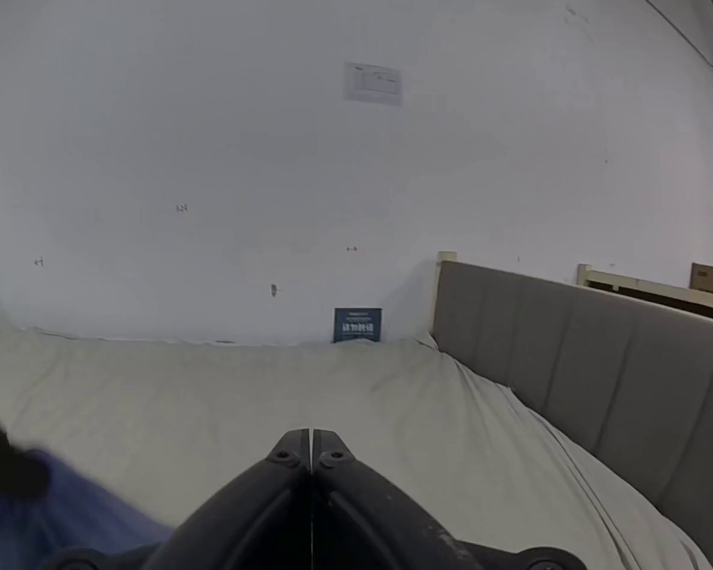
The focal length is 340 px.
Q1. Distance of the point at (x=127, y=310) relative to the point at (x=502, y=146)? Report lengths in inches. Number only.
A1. 64.5

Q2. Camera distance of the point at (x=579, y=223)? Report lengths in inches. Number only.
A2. 57.3

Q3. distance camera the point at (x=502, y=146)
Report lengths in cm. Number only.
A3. 130.0

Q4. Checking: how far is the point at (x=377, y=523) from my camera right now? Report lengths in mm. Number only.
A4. 60

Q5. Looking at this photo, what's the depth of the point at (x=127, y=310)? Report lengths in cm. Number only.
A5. 105.5

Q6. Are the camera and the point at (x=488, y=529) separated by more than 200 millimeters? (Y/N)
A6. Y

